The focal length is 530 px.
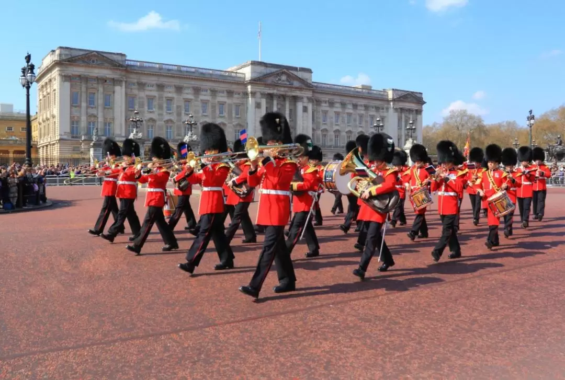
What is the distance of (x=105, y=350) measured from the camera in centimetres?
371

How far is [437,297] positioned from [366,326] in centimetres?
126

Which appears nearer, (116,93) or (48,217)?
(48,217)

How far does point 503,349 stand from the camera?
12.2ft

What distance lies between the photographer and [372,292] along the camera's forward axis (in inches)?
211

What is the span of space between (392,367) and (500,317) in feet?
5.24

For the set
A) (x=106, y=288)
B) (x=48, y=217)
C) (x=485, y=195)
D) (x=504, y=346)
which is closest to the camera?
(x=504, y=346)

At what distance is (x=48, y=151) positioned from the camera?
5588cm

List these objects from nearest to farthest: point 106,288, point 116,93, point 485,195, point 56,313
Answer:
point 56,313 → point 106,288 → point 485,195 → point 116,93

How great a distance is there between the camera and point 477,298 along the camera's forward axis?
513cm

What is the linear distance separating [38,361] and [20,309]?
55.1 inches

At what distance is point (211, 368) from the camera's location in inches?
134

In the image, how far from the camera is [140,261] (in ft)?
22.7

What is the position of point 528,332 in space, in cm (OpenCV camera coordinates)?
(191, 111, 411)

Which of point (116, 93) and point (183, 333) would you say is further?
point (116, 93)

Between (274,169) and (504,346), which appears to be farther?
(274,169)

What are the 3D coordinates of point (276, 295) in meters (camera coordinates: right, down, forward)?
(-0.06, 1.04, 5.25)

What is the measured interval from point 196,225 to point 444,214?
13.8 ft

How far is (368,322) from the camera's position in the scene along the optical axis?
4.34m

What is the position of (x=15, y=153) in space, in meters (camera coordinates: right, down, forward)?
(-29.57, -4.06, 58.59)

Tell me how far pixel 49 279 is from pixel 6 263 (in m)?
1.29

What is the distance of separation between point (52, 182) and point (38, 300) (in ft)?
94.4

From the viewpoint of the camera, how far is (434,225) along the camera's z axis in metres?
11.2
